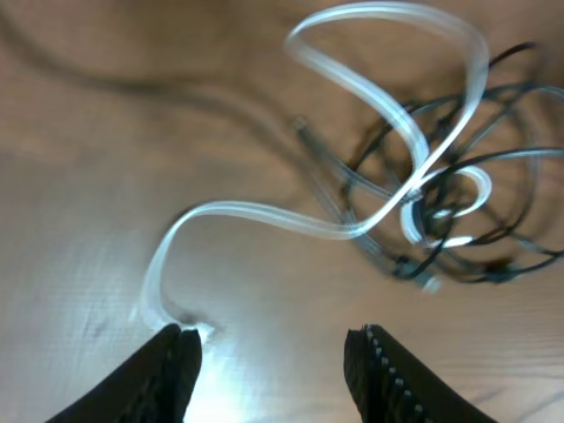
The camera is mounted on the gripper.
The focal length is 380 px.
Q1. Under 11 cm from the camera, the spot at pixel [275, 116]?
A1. no

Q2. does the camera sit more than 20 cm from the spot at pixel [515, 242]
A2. yes

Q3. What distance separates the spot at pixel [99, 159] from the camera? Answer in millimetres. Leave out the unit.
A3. 229

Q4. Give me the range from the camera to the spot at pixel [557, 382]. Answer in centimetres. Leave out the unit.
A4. 37.7

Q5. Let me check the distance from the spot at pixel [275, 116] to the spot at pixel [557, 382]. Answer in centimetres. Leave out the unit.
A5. 37.9

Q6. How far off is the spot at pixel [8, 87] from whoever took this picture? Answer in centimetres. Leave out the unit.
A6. 21.0

